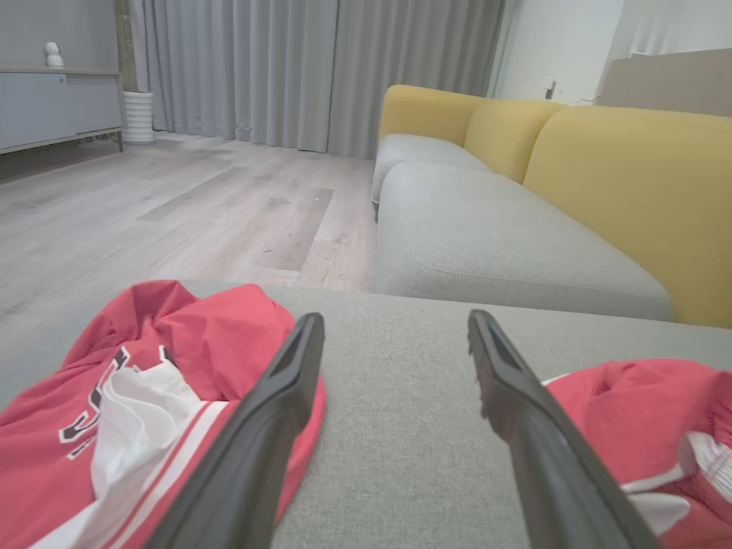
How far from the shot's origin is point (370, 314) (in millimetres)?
423

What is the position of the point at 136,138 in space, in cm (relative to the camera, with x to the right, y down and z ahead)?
(-172.1, -102.2, 292.2)

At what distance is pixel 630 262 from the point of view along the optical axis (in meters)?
0.790

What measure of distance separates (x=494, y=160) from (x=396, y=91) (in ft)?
3.743

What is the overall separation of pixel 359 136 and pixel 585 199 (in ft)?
9.296

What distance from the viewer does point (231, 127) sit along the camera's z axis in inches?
142.51

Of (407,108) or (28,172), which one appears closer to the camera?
(28,172)

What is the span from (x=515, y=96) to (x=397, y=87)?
86.1 centimetres

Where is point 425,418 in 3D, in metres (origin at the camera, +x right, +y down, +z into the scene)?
(0.046, 0.110, 0.277)

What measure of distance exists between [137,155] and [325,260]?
1976 mm

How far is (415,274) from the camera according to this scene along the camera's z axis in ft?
2.233

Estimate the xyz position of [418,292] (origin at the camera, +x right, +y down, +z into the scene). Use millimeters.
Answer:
(96, 32, 666)

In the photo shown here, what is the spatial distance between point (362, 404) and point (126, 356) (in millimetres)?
167

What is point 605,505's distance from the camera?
5.1cm

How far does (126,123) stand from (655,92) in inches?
119.89

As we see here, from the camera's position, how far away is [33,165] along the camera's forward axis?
2104 millimetres

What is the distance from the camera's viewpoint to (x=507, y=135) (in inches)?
70.81

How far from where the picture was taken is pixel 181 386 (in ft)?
0.803

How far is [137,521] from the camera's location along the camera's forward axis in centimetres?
18.5

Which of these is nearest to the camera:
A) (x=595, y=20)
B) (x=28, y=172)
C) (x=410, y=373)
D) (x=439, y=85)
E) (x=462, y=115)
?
(x=410, y=373)

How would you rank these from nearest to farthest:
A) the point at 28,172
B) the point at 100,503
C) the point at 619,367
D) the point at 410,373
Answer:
the point at 100,503, the point at 619,367, the point at 410,373, the point at 28,172

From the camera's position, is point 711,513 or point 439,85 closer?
point 711,513

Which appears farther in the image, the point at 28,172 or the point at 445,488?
the point at 28,172
